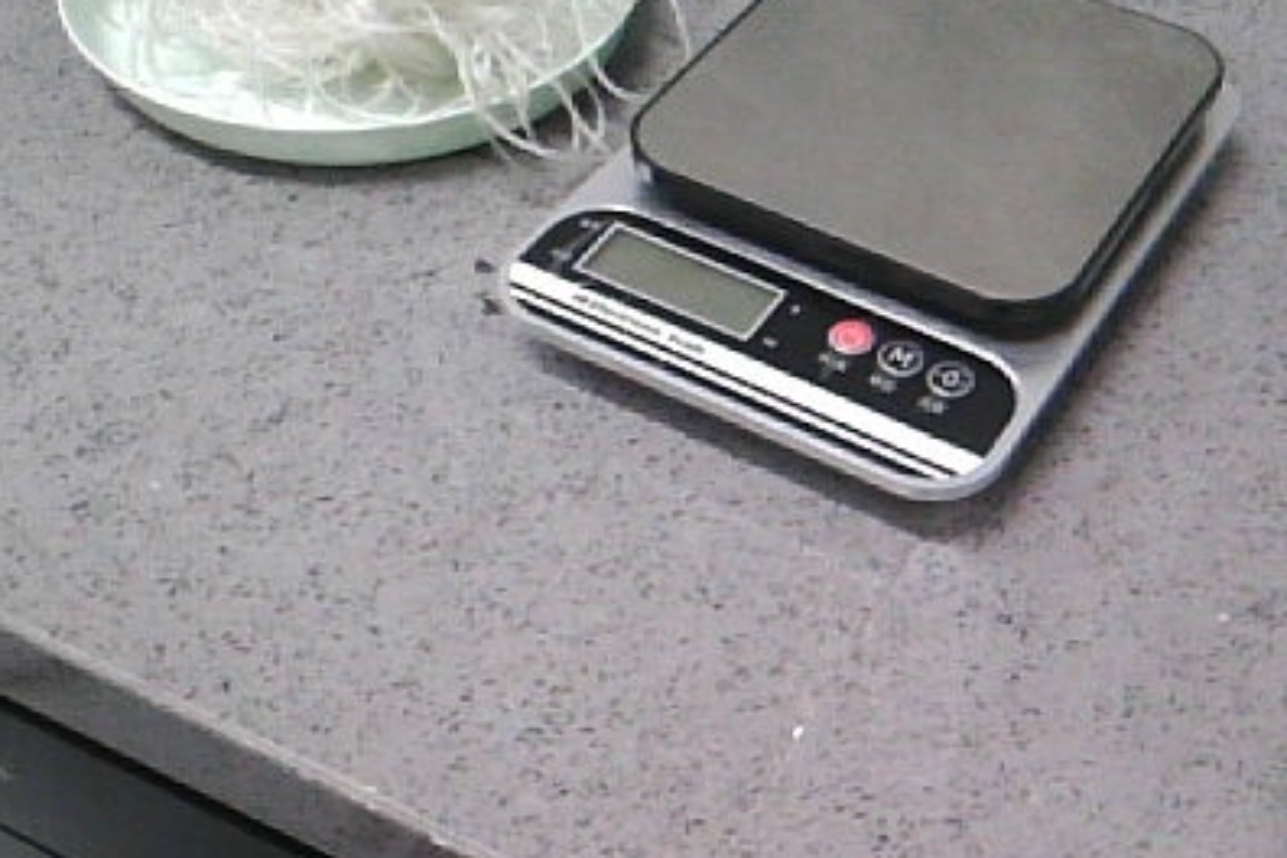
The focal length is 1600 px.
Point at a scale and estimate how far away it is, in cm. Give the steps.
Position in the image: (879, 216)
Opposite edges: (669, 85), (1113, 307)
Apparent size = √((1113 − 669)² + (307 − 85)²) = 496 px
True size ≈ 14.1 cm
Depth = focal length × true size / apparent size = 1600 × 14.1 / 496 = 45.5 cm
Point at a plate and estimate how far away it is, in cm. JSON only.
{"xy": [186, 89], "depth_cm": 48.6}
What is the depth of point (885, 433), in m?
0.397
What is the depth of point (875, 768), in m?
0.362
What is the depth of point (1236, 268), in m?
0.474
